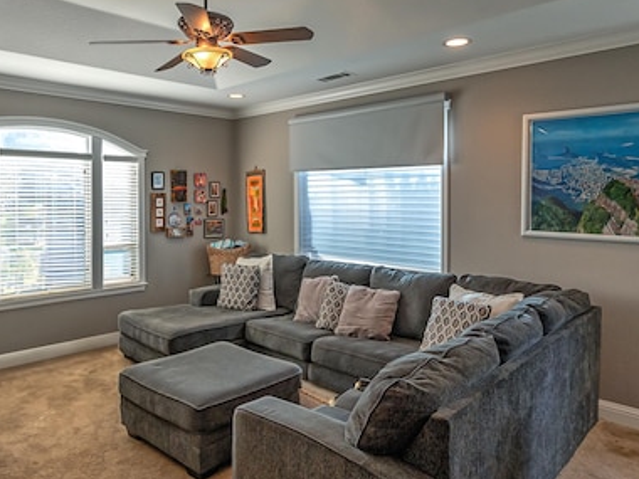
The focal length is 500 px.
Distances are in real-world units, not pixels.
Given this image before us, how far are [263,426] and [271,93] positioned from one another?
380 centimetres

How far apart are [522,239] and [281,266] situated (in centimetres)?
222

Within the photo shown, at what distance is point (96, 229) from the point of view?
497 cm

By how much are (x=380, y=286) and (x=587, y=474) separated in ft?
6.07

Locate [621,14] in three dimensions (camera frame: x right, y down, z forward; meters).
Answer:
(1.79, -1.35, 2.96)

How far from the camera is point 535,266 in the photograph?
3874 millimetres

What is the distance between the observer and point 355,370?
3.60 m

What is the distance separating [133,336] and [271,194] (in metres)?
2.28

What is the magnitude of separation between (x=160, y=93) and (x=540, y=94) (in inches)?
141

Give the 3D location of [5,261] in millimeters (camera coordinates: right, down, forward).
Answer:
(-2875, 195, 4406)

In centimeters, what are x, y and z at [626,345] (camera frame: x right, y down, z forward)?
(205, 70, 352)

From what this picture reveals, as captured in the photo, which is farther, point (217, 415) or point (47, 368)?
point (47, 368)

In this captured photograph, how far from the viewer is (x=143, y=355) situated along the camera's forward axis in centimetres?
437

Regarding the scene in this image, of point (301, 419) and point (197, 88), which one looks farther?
point (197, 88)

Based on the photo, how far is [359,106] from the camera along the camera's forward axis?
4.86 metres

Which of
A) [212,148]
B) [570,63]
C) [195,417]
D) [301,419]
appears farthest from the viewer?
[212,148]

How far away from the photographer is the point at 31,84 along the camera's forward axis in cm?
437

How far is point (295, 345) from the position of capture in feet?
13.2

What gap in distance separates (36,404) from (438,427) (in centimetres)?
323

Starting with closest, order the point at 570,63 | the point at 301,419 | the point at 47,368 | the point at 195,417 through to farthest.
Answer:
the point at 301,419 < the point at 195,417 < the point at 570,63 < the point at 47,368

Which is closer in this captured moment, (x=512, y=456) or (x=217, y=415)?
(x=512, y=456)

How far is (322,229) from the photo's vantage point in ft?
18.1

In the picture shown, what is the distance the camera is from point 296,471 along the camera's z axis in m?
2.04
